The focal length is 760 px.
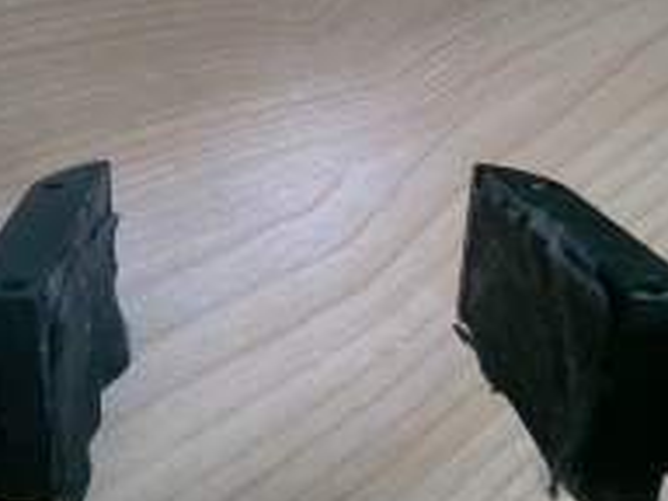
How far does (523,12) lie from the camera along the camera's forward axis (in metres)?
0.212

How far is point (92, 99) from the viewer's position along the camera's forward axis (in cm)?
14.0

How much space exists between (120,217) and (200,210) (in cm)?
1.6

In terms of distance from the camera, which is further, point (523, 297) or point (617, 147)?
point (617, 147)

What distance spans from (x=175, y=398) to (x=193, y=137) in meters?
0.052

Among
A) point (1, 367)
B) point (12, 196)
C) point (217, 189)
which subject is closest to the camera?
point (1, 367)

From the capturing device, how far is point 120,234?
132 mm

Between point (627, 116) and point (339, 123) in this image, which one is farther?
point (627, 116)

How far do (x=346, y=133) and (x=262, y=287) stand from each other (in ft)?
0.142

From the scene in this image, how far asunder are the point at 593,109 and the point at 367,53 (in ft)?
0.221

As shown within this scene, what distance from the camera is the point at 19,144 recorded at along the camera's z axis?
0.129 metres

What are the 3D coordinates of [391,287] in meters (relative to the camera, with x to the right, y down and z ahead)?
(0.011, 0.007, 0.156)

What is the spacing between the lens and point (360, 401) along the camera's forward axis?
0.470 feet

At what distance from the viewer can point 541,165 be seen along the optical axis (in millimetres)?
191

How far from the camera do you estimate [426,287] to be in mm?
160

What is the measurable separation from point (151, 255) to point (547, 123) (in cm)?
11.2

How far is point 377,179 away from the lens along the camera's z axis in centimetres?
16.5

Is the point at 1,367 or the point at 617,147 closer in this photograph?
the point at 1,367

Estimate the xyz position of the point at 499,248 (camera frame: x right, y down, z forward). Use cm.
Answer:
(1.9, 0.0, 9.5)

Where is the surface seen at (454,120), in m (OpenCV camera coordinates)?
(0.027, -0.031, 0.183)

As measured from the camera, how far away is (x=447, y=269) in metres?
0.165

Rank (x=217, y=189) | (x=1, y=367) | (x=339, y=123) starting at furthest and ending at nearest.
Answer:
(x=339, y=123) → (x=217, y=189) → (x=1, y=367)
